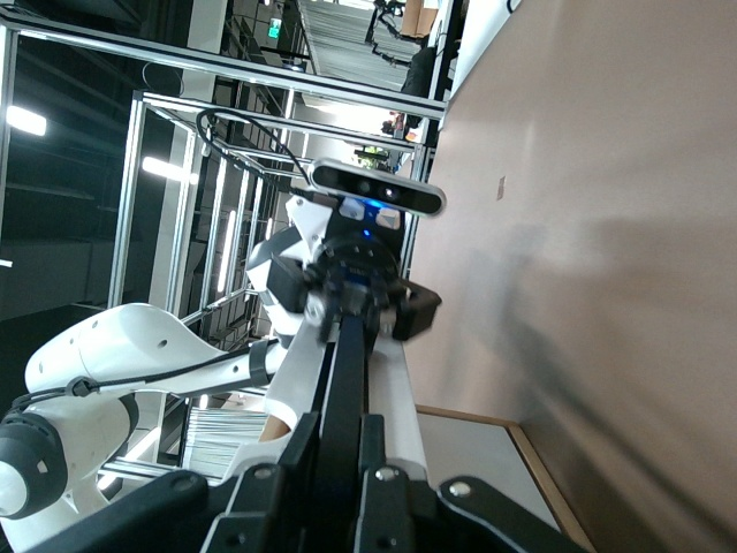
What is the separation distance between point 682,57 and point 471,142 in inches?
21.15

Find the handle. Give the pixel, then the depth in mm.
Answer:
(342,368), 185 mm

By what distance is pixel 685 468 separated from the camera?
0.666 ft

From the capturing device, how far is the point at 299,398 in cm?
19.3

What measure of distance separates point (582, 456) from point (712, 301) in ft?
0.436

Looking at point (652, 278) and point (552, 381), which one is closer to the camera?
point (652, 278)

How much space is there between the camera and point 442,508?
4.25 inches

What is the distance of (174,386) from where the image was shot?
1.703ft

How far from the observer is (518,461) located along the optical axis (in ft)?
1.047

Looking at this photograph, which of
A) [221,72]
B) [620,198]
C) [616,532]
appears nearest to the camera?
[616,532]

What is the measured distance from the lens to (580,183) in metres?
0.357

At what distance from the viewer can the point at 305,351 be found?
0.234 m

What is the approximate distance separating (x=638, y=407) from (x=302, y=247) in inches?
9.91

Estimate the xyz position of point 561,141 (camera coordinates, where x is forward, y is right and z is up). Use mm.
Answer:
(411, 176, 127)

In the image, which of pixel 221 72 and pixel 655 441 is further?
pixel 221 72

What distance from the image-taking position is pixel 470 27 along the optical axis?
1048 mm

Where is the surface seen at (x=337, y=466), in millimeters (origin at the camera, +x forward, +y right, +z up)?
(131, -10, -55)

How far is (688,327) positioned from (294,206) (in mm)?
248
